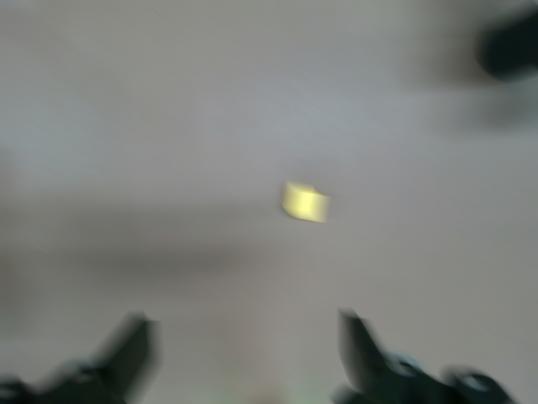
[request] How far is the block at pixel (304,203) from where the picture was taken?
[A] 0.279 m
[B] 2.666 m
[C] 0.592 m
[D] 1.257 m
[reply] C
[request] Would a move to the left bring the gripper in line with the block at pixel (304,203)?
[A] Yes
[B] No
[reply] B
